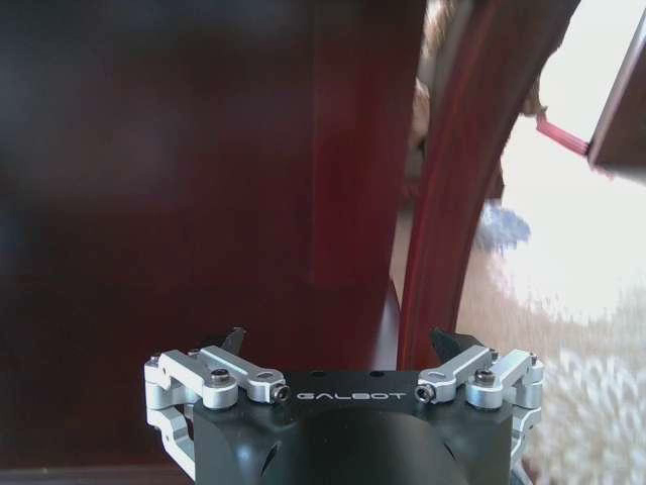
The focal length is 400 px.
The z-distance from the camera to the spot at pixel column 490, row 122 is 15 inches.
